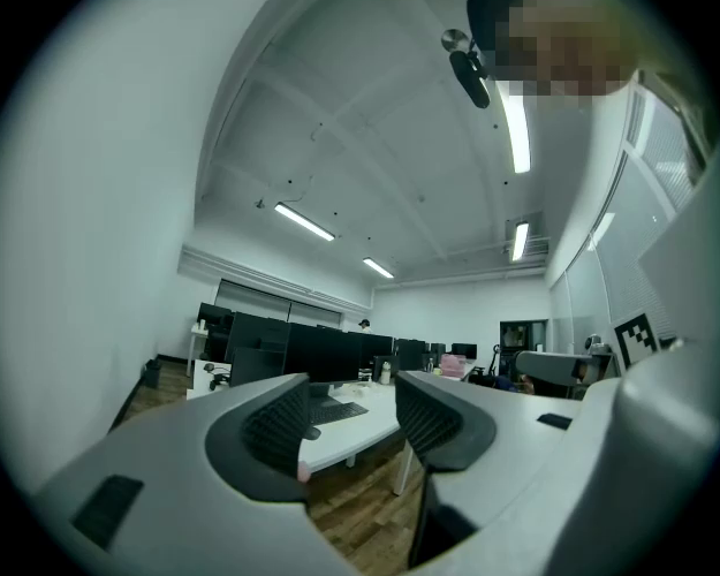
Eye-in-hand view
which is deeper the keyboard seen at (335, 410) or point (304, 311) Point (304, 311) is deeper.
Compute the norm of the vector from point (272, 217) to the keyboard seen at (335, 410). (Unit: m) roughly 3.86 m
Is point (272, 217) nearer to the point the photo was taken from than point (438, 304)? yes
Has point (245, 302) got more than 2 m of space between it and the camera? yes
